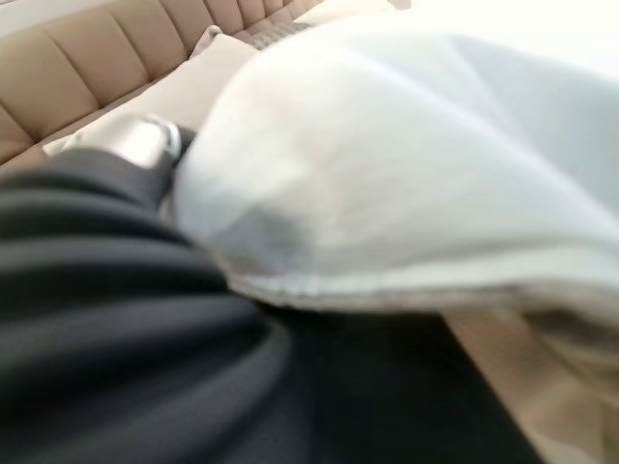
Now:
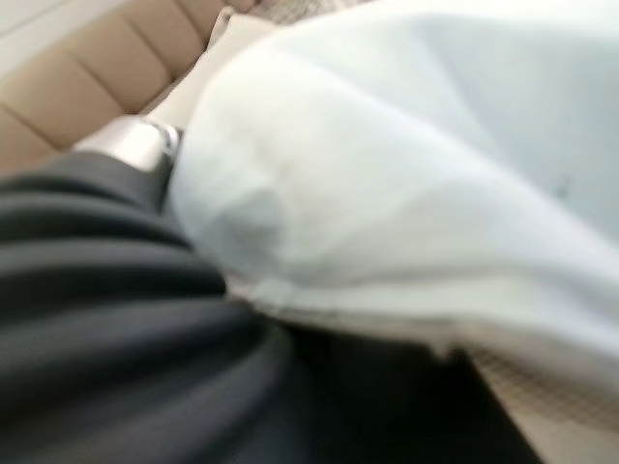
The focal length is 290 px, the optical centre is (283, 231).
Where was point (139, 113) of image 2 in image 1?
[109, 106]
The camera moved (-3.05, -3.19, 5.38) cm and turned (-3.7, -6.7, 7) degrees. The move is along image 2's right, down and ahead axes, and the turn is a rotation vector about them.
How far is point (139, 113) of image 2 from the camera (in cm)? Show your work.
In image 1: (109, 106)
Lens distortion: small
Without the rotation = (109, 106) rotated by (3.7, 6.7, -7) degrees = (134, 112)
Shift in x = 134 - 139 = -5 px, too small to triangulate
Depth by eye ≈ 72.7 cm
